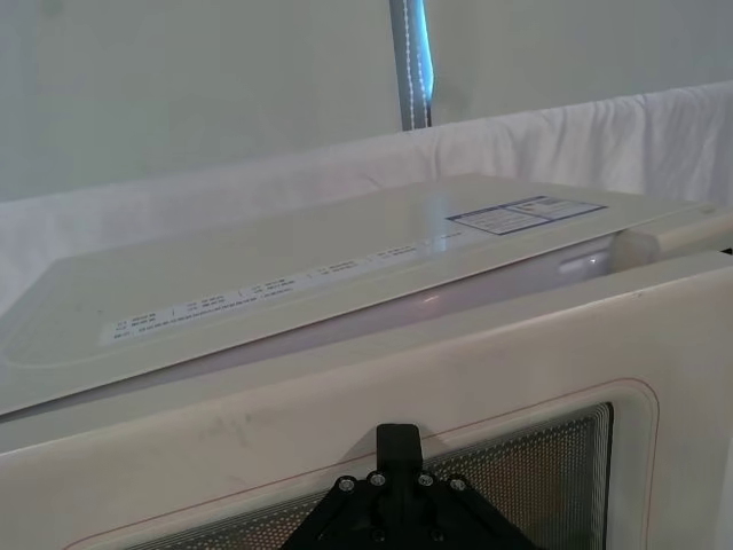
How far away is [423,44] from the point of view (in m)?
0.766

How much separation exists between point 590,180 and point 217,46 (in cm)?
59.1

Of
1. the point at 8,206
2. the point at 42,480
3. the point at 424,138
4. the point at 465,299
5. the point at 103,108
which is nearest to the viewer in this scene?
the point at 42,480

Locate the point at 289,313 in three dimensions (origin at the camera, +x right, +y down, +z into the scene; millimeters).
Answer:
(-37, 17, 211)

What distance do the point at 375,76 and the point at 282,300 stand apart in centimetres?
63.9

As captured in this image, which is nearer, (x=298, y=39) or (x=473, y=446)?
(x=473, y=446)

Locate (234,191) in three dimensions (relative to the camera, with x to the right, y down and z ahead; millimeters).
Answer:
(-149, -92, 497)

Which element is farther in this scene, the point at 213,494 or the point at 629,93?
the point at 629,93

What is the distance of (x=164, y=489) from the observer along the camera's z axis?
6.44 inches

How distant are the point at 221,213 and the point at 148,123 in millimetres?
290

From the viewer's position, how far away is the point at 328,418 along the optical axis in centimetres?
17.0

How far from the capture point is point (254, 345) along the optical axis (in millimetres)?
192

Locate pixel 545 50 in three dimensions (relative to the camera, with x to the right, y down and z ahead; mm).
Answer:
(340, -435, 870)

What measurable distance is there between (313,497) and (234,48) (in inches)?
27.25

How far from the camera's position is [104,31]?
2.056 feet

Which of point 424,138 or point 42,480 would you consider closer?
point 42,480

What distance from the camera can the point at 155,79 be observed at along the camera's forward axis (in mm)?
661

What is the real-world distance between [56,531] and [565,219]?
0.998ft

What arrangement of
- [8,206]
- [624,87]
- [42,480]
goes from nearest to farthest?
1. [42,480]
2. [8,206]
3. [624,87]

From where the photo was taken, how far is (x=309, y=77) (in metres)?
0.729

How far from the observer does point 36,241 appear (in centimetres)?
44.6

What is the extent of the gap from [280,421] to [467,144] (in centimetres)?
49.7

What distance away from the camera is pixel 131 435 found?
0.521 feet
